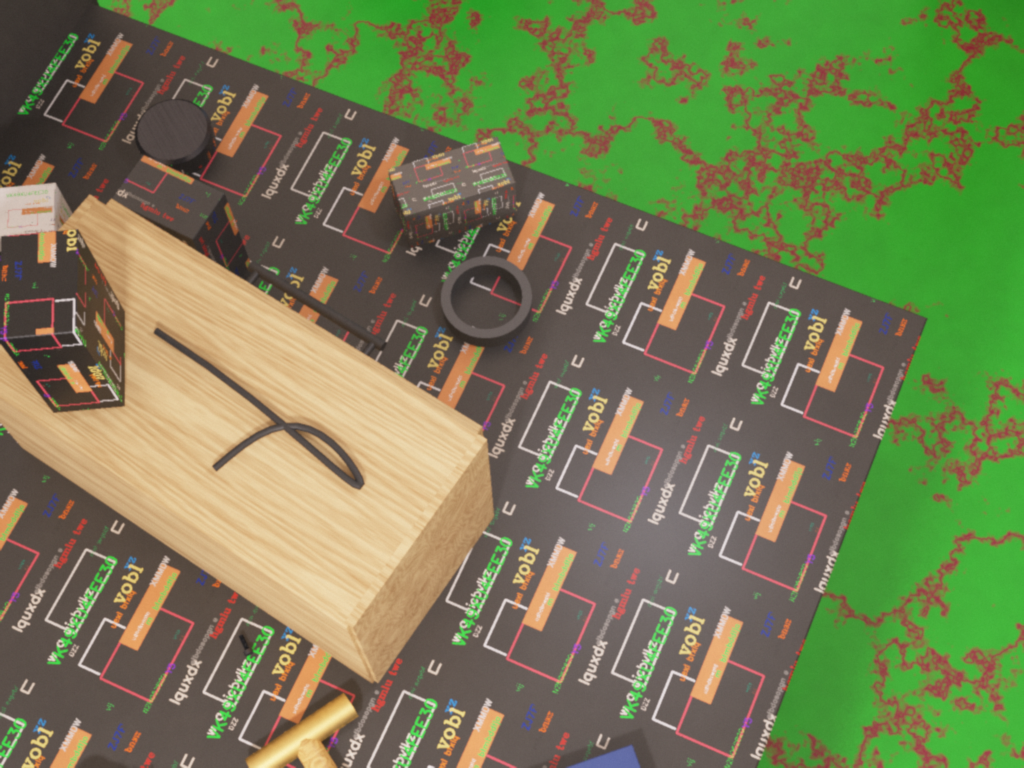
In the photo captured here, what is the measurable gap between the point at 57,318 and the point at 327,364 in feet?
0.83

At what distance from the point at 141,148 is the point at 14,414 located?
1.318 feet

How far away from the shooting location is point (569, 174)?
255.7 centimetres

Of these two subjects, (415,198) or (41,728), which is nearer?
(41,728)

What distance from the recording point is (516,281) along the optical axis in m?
1.67

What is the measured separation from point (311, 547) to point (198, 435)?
0.486 ft

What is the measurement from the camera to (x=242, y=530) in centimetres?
136.0

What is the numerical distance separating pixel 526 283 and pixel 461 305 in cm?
7.5

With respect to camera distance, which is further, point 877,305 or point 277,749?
point 877,305

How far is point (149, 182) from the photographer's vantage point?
61.87 inches

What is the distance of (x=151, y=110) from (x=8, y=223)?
217 millimetres

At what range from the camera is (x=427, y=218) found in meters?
1.66

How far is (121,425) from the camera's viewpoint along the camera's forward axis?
1400 millimetres

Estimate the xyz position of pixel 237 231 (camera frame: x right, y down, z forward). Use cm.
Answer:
(-28.6, -15.9, 163.7)

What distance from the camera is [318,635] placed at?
1469 mm

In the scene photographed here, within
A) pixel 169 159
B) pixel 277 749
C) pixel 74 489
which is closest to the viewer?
pixel 277 749

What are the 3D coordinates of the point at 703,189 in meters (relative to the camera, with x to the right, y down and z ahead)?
(0.309, -0.314, 2.541)

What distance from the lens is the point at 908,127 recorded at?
258.0cm

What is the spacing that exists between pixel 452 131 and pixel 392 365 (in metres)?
1.02

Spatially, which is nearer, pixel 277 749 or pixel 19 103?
pixel 277 749

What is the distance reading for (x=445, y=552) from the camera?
1.48 metres

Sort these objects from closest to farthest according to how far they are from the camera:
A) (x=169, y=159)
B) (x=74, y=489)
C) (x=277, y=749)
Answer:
(x=277, y=749) → (x=74, y=489) → (x=169, y=159)

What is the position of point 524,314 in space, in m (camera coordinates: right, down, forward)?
(0.013, -0.073, 1.651)
